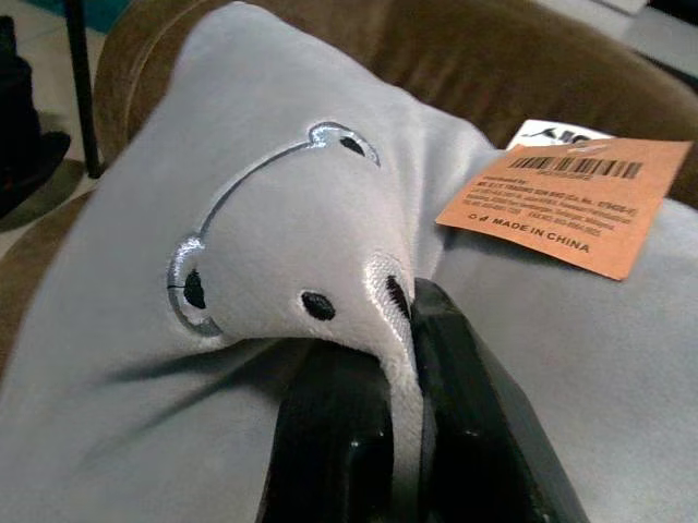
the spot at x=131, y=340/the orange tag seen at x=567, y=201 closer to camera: spot at x=131, y=340
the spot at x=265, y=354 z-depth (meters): 0.079
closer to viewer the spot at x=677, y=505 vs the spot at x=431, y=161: spot at x=677, y=505
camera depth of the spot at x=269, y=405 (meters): 0.082
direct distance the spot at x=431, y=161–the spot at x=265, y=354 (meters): 0.082
